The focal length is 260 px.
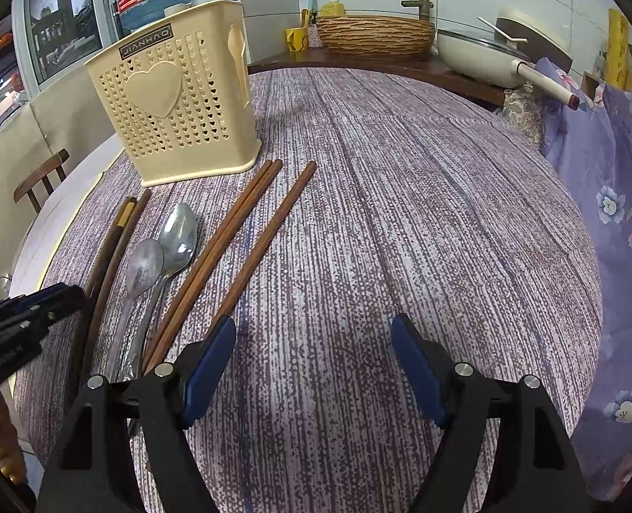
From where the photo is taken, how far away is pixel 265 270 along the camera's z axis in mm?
153

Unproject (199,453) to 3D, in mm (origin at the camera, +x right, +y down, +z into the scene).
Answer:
(-55, 94, 88)

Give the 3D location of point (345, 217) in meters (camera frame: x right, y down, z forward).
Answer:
(0.020, -0.026, 0.175)

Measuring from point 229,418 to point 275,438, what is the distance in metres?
0.024

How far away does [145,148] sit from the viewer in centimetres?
19.4

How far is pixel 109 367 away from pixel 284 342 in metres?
0.116

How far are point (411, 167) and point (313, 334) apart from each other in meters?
0.169

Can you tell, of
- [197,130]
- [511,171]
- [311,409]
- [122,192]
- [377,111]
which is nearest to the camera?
[311,409]

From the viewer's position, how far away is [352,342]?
0.122 meters

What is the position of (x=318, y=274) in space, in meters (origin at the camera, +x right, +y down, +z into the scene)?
(0.001, 0.010, 0.149)

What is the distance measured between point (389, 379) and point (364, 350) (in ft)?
0.063

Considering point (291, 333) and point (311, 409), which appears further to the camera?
point (291, 333)

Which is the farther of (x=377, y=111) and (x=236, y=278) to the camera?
(x=377, y=111)

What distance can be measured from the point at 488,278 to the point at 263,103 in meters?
0.367

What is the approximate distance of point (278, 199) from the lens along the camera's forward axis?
0.192 meters

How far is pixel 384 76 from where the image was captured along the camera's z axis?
42.8cm

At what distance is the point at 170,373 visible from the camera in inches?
2.68

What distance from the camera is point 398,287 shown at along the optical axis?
0.458ft

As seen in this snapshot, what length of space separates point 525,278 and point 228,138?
251 millimetres

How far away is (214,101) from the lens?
0.166 metres

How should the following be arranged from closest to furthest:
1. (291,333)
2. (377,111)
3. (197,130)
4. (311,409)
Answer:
(311,409) → (291,333) → (197,130) → (377,111)

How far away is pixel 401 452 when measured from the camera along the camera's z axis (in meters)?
0.086

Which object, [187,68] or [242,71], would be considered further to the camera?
[242,71]
